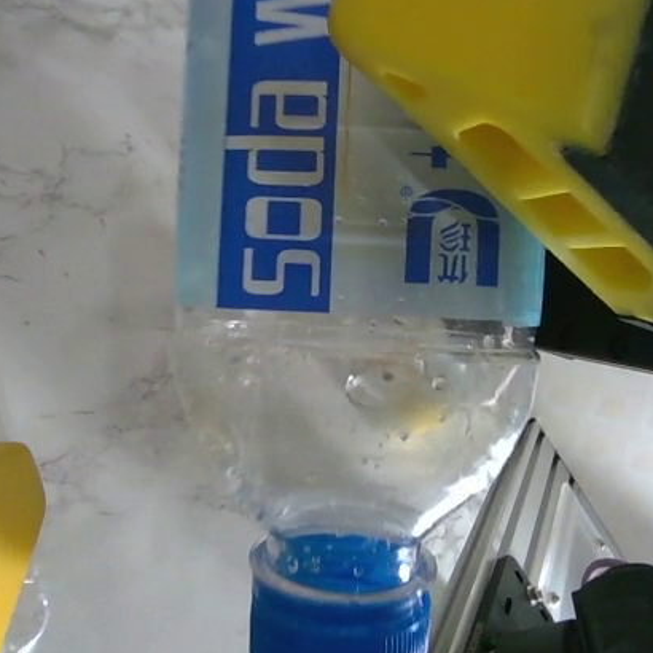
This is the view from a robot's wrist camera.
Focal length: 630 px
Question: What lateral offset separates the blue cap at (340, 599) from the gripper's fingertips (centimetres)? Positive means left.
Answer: 0.2

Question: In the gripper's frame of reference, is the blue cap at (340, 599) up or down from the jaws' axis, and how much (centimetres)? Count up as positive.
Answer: -1.7

